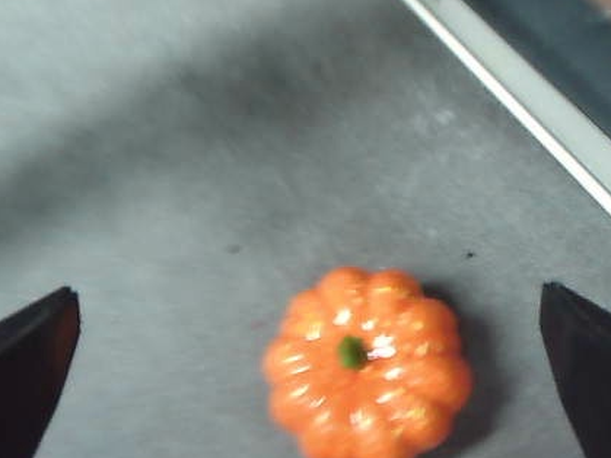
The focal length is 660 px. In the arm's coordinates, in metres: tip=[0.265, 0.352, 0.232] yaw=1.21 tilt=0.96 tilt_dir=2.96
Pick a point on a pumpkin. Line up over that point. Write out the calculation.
Pumpkin: pixel (366, 388)
Where the gripper would land: (405, 440)
Gap right in the image: about -0.013 m
Gap up in the image: about 0.018 m
Image right, in the arm's axes = (cos(yaw), sin(yaw)) = (cos(1.21), sin(1.21)) = (0.353, 0.936)
Image up, in the arm's axes = (-sin(yaw), cos(yaw)) = (-0.936, 0.353)
Move = gap right * image right + gap up * image up = -0.013 * (0.353, 0.936) + 0.018 * (-0.936, 0.353) = (-0.021, -0.006) m
New position = tip + move = (0.265, 0.352) + (-0.021, -0.006) = (0.244, 0.346) m
Distance to move = sqrt((-0.021)^2 + (-0.006)^2) = 0.022 m
Lined up before moving (within 0.02 m)? 0.022 >= 0.02, so no
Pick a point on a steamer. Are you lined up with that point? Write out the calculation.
Steamer: pixel (531, 107)
Where the gripper would land: (405, 440)
Gap right in the image: about 0.070 m
Gap up in the image: about 0.144 m
Image right, in the arm's axes = (cos(yaw), sin(yaw)) = (cos(1.21), sin(1.21)) = (0.353, 0.936)
Image up, in the arm's axes = (-sin(yaw), cos(yaw)) = (-0.936, 0.353)
Move = gap right * image right + gap up * image up = 0.070 * (0.353, 0.936) + 0.144 * (-0.936, 0.353) = (-0.110, 0.116) m
New position = tip + move = (0.265, 0.352) + (-0.110, 0.116) = (0.155, 0.468) m
Distance to move = sqrt((-0.110)^2 + 0.116^2) = 0.160 m
Lined up (within 0.02 m)? 0.160 >= 0.02, so no
